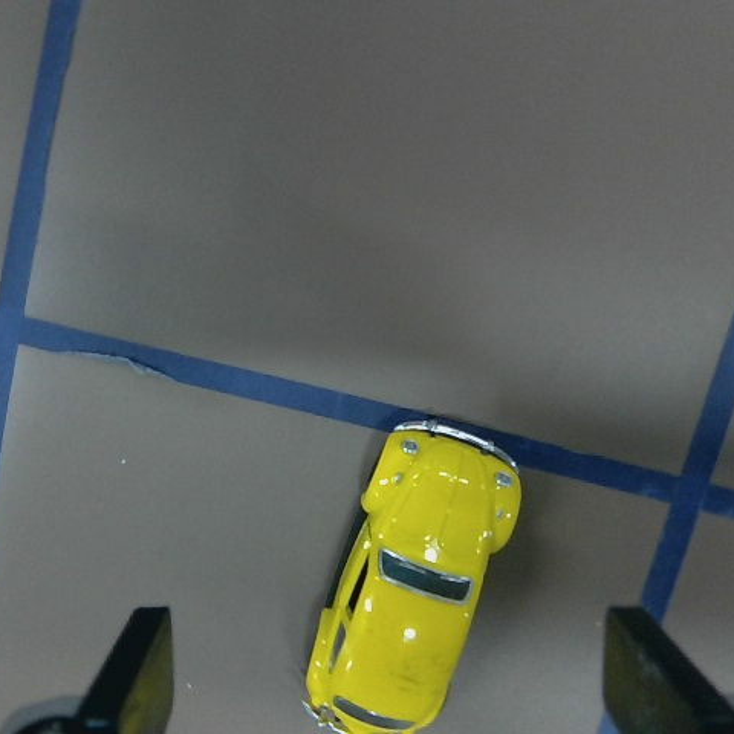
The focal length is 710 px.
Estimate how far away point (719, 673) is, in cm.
24.1
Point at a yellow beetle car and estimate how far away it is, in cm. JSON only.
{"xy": [441, 500], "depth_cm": 20.6}
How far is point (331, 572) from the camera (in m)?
0.244
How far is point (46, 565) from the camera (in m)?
0.250
